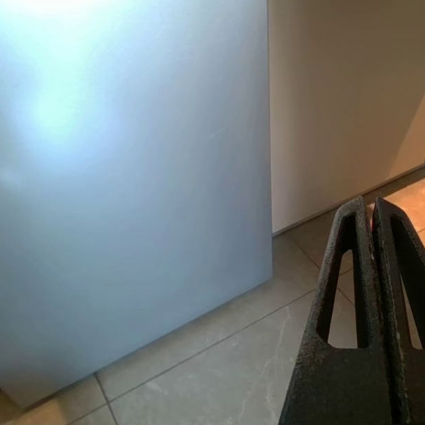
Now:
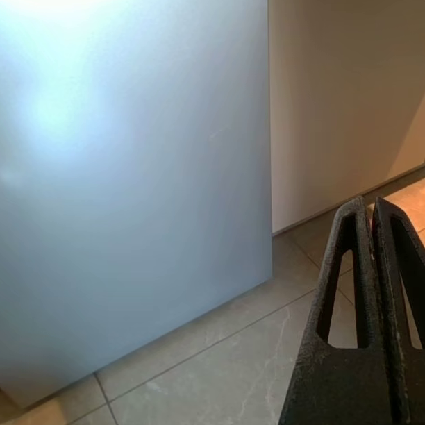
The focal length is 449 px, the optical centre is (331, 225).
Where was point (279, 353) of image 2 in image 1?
[279, 353]
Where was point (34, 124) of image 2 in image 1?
[33, 125]
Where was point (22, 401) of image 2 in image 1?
[22, 402]
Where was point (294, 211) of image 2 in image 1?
[294, 211]
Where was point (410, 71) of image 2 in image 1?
[409, 71]
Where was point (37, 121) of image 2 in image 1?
[37, 121]
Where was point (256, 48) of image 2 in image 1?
[256, 49]
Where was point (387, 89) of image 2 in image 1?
[387, 89]
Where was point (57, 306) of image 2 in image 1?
[57, 306]
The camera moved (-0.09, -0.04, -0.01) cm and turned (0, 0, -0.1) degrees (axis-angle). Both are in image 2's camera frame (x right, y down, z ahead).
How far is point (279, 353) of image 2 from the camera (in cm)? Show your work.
In image 1: (279, 353)
Lens distortion: small
With the camera's turn undone = (279, 353) rotated by (0, 0, 0.1) degrees = (279, 353)
Disparity in x = 279 - 279 = 0 px, too small to triangulate
Depth ≈ 106.0 cm
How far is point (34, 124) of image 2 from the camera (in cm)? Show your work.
In image 1: (33, 125)
Lens distortion: small
With the camera's turn undone = (33, 125) rotated by (0, 0, 0.1) degrees = (33, 124)
Disparity in x = 33 - 34 = -1 px, too small to triangulate
Depth ≈ 60.3 cm
